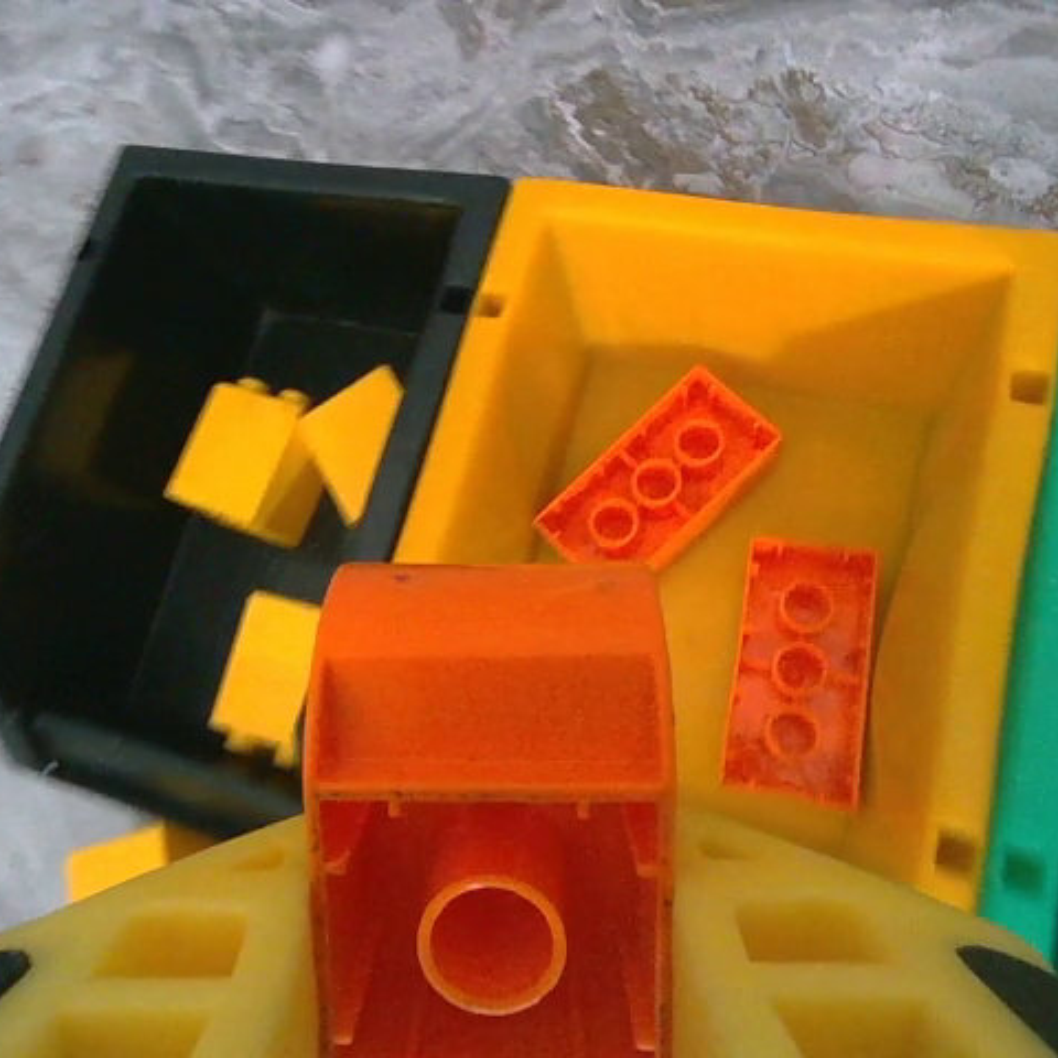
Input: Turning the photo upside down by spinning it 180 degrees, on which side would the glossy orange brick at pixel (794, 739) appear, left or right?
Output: left
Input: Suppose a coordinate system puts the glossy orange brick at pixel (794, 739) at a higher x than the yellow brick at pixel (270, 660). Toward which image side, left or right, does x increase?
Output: right
